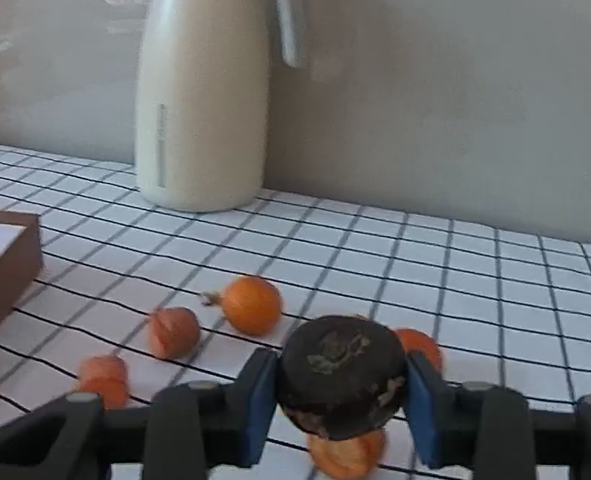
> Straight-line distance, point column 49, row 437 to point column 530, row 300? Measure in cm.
41.7 centimeters
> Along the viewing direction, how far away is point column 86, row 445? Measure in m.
0.077 meters
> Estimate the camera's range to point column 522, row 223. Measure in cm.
56.5 centimeters
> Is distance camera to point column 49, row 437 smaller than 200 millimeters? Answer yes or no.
Yes
